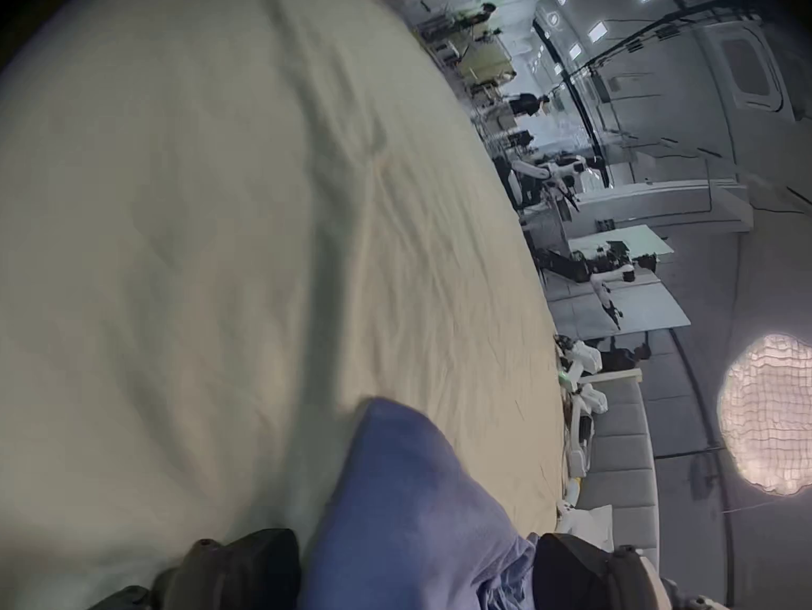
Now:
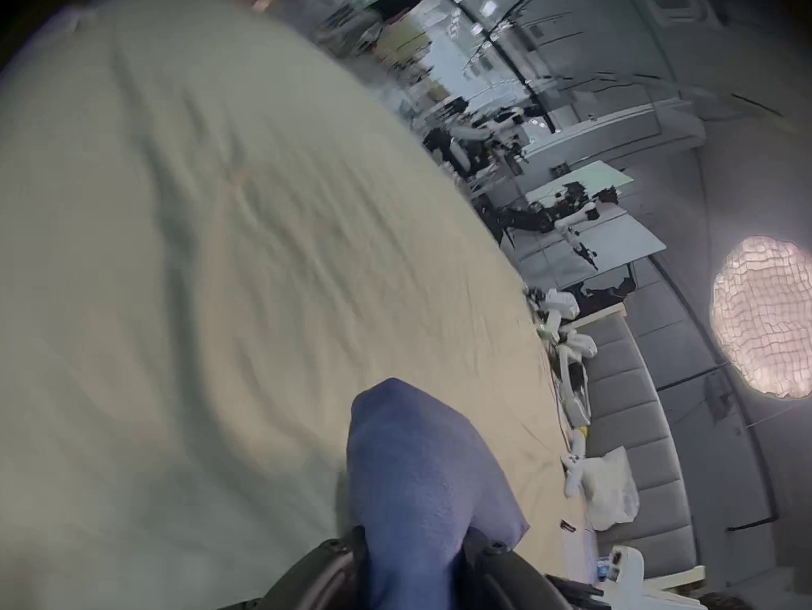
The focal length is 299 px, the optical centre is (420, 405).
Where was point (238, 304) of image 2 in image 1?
[377, 288]
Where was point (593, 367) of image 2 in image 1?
[600, 423]
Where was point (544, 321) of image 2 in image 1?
[566, 369]
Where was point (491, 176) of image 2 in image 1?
[539, 215]
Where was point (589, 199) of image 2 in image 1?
[629, 260]
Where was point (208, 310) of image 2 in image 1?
[353, 285]
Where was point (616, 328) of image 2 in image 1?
[630, 392]
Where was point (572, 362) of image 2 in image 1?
[584, 414]
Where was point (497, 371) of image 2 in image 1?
[531, 410]
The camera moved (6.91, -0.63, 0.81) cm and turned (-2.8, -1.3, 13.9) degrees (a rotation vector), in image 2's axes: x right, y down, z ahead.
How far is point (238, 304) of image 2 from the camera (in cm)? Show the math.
In image 1: (377, 288)
Lens distortion: too large to triangulate
Estimated depth ≈ 14.5 cm
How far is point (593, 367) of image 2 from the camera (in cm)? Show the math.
In image 1: (600, 423)
Lens distortion: too large to triangulate
Estimated depth ≈ 114.9 cm
